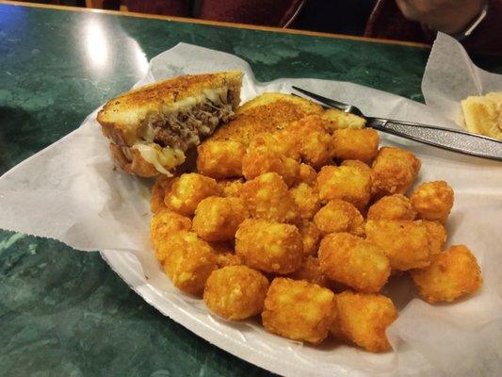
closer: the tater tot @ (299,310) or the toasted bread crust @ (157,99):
tater tot
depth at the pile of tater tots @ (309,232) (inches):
14.3
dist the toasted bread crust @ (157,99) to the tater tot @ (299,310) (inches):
5.6
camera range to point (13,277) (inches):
13.6
